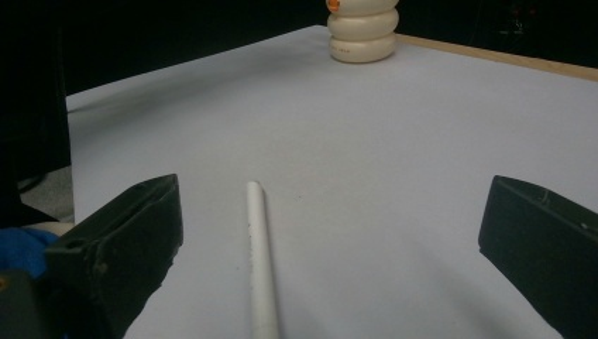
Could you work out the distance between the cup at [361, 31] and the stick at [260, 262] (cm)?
36.5
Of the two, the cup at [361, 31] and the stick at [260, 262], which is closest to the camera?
stick
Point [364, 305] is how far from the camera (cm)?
16.3
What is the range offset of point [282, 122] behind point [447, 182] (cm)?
10.5
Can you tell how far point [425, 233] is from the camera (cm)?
19.6
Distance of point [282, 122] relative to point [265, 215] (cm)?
14.5
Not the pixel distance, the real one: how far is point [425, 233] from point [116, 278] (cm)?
18.0
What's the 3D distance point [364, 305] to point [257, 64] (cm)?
43.6
